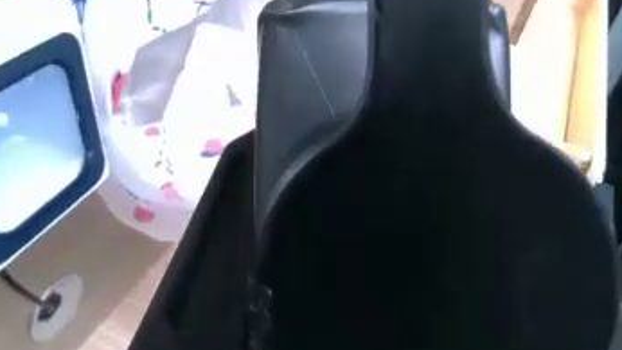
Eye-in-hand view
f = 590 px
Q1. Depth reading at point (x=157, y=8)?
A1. 306 mm.

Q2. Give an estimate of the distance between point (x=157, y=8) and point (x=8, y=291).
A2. 234 mm.

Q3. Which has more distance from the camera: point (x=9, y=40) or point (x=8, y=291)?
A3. Point (x=8, y=291).

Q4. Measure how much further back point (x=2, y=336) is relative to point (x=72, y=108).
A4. 130 mm.

